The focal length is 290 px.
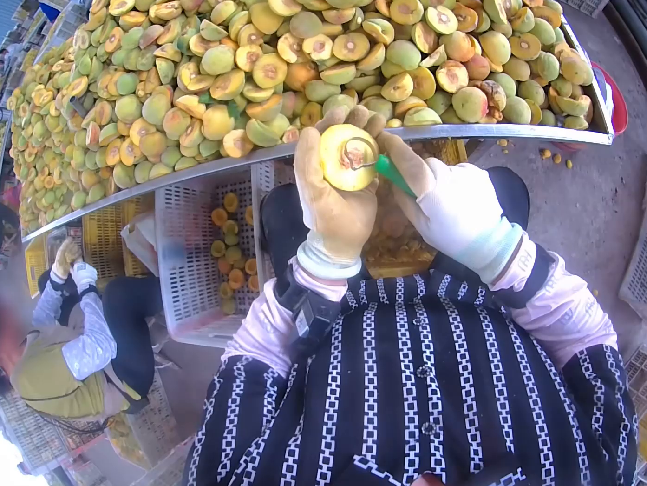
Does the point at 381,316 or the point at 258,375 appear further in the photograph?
the point at 381,316

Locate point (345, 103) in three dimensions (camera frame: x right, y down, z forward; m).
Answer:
(0.034, -0.224, 0.417)

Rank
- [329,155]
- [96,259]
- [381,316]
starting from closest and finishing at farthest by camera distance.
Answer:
[329,155] → [381,316] → [96,259]

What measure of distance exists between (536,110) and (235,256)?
37.95 inches

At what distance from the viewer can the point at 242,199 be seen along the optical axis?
1.001 meters

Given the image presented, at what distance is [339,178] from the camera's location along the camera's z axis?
0.846 feet

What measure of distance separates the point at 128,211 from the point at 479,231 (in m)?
1.069

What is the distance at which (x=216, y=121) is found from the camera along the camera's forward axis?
0.421m

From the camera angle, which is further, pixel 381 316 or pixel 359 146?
pixel 381 316

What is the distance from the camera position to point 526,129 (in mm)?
355

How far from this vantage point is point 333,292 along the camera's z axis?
0.290 meters

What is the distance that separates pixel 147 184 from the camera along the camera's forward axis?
56.4 centimetres

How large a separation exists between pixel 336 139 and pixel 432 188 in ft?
0.315

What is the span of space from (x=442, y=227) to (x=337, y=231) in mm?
94

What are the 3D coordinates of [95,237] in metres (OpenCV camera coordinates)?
(-1.043, -0.039, 0.992)

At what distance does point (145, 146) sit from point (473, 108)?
622mm

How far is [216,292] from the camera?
1.008m

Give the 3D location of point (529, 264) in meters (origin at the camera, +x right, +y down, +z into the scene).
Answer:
(0.190, 0.017, 0.213)

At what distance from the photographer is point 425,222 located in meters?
0.251

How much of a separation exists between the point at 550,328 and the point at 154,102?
701mm

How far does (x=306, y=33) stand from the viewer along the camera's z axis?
1.210 ft

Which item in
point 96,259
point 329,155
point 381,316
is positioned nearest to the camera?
point 329,155
